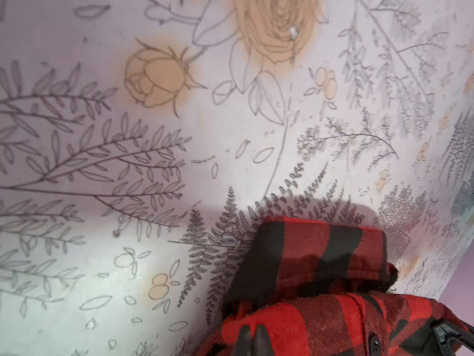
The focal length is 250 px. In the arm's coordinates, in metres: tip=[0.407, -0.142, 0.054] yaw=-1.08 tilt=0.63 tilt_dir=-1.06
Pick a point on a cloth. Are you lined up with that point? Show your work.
Cloth: pixel (352, 338)
Spot straight below the gripper: (202, 270)
Offset right in the picture: about 0.058 m
Offset up in the picture: about -0.038 m
Picture right, in the arm's axes = (cos(yaw), sin(yaw)) = (cos(-1.08), sin(-1.08)) = (0.471, -0.882)
Picture up, in the arm's axes = (-sin(yaw), cos(yaw)) = (0.882, 0.471)
Move = offset right * picture right + offset up * picture up = 0.058 * (0.471, -0.882) + (-0.038) * (0.882, 0.471) = (-0.006, -0.069) m
Target = tip + move = (0.407, -0.142) + (-0.006, -0.069) = (0.401, -0.211) m
Length of the move = sqrt((-0.006)^2 + (-0.069)^2) = 0.069 m
Lined up (within 0.02 m)? 0.069 >= 0.02, so no
